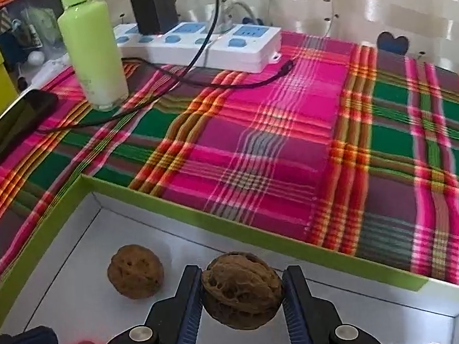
Q1. In the image, which direction should the black phone be nudged to increase its distance from the walnut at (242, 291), right or left?
A1. left

Q2. If they were exactly equal in size, which would fill more of the frame: the walnut or the white power strip?
A2. the walnut

Q3. If the photo is cropped starting at the upper edge, would the white power strip be removed before the black phone?
A3. yes

Q4. Does the black phone fail to be nearer the lens than the walnut?
A4. yes

Q5. Starting at the walnut in the picture, which horizontal direction leads away from the black phone, left or right?
A5. right

